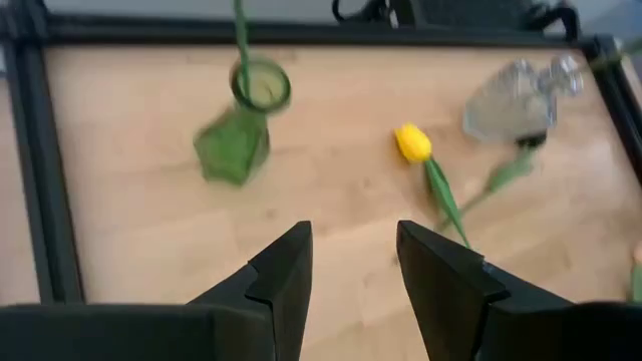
Please estimate how far the yellow tulip located at (415, 146) lies ahead of the gripper tips along its pointing axis. (Unit: metres) -> About 0.260 m.
Should you shift left or right to be lined up with the yellow tulip located at (415, 146)? -> Right for the yellow tulip located at (415, 146).
